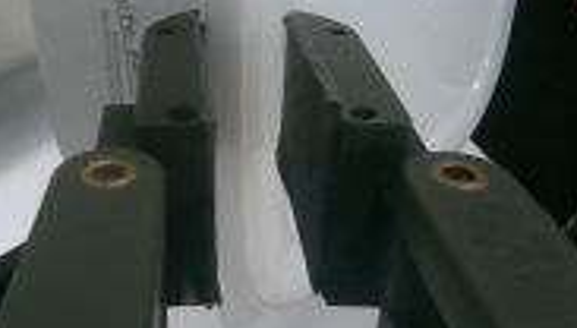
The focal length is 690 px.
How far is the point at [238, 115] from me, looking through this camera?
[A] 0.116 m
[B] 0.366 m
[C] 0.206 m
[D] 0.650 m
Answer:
A
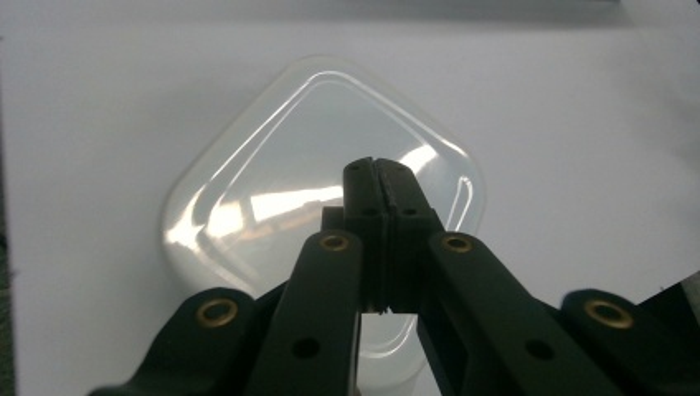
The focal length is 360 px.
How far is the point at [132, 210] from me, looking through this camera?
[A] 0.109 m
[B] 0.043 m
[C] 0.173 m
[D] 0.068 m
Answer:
C
